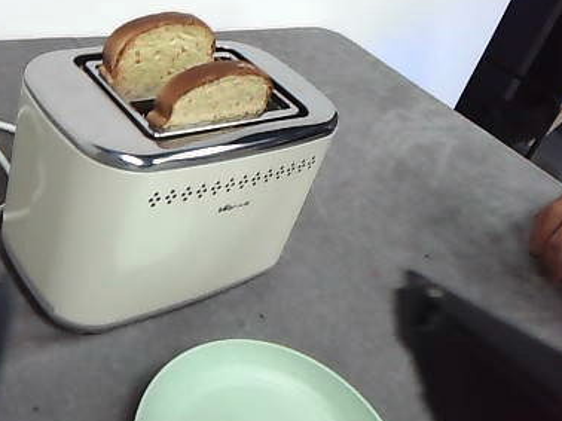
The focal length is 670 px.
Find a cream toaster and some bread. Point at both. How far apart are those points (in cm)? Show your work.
Cream toaster: at (134, 220), depth ≈ 46.4 cm
Bread: at (155, 46), depth ≈ 52.2 cm
Difference across the image ≈ 13.0 cm
Depth difference = 52.2 - 46.4 = 5.8 cm
Distance = sqrt(difference across the image^2 + depth difference^2) = sqrt(13.0^2 + 5.8^2) = 14.2 cm
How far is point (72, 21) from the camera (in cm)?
96.2
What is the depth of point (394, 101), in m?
1.08
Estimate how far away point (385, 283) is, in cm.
69.0
